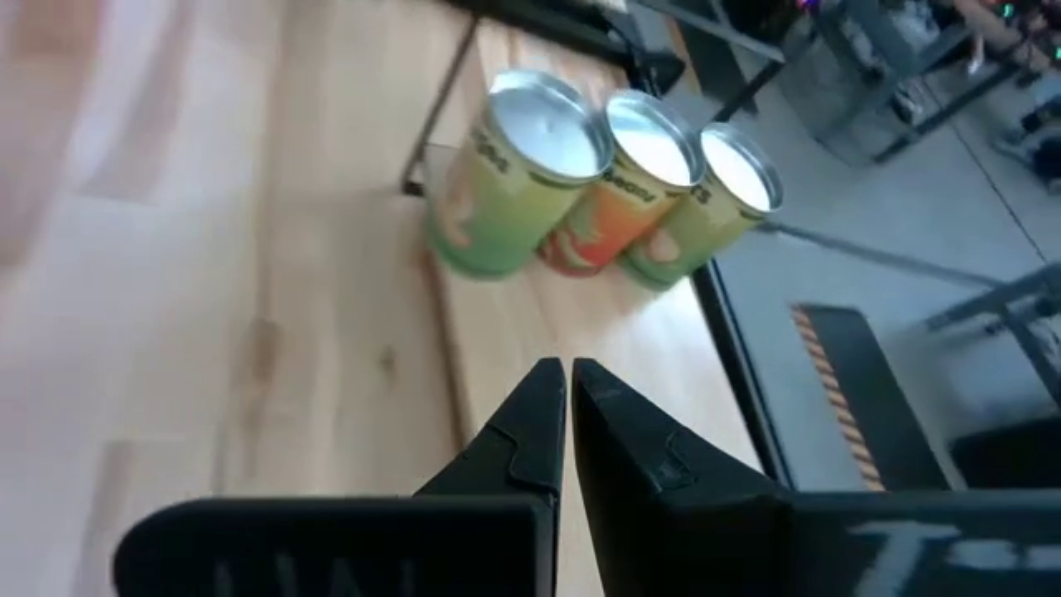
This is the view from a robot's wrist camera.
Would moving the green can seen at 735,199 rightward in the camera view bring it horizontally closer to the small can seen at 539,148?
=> no
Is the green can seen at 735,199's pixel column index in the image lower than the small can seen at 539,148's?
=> no
